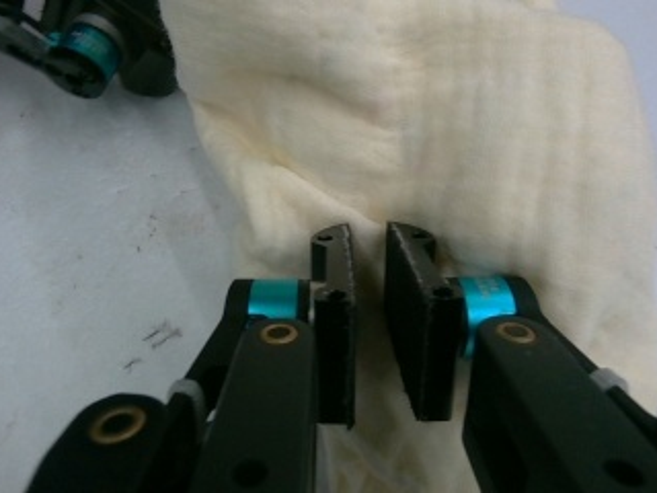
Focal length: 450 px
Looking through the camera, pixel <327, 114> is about 4 inches away.
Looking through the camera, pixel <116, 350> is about 4 inches away.
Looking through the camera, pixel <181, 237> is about 5 inches away.
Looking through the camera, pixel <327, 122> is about 4 inches away.
